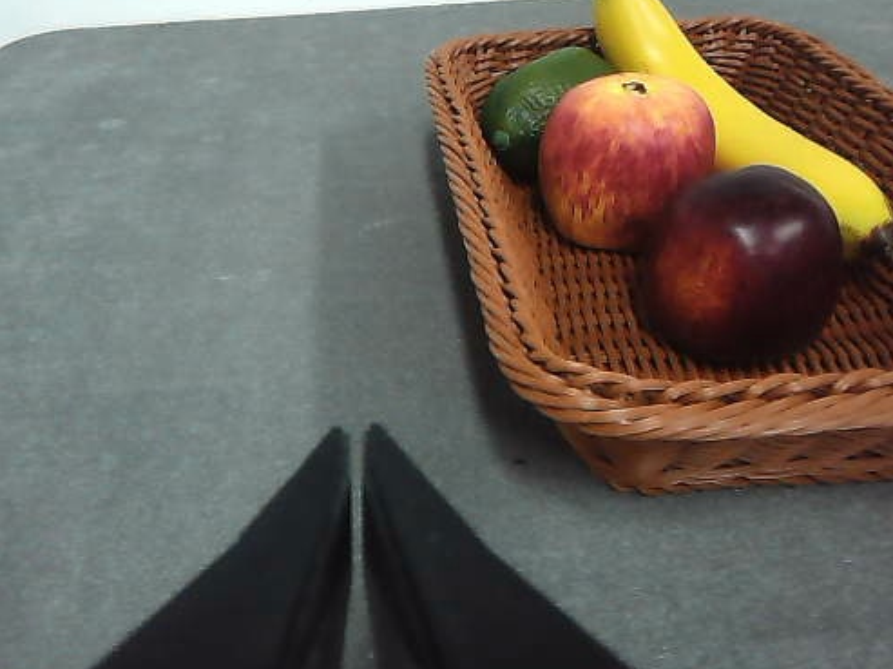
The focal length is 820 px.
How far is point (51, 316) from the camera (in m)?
0.354
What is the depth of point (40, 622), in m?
0.232
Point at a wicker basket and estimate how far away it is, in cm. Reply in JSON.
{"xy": [660, 423], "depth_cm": 20.5}
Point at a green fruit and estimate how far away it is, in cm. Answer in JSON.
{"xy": [522, 98], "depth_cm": 38.6}
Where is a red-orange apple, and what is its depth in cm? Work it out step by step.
Position in the image: (627, 138)
Opposite edges: (627, 73), (627, 249)
Size in the image = 249 - 73 = 176 px
True size ≈ 7.2 cm
Depth = focal length * true size / size in the image = 820 * 7.2 / 176 = 33.5 cm
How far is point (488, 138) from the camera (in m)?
0.395
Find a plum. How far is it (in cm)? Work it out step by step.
Position in the image: (739, 265)
Opposite edges: (739, 169), (739, 363)
Size in the image = 363 - 169 = 194 px
True size ≈ 6.5 cm
Depth = focal length * true size / size in the image = 820 * 6.5 / 194 = 27.5 cm
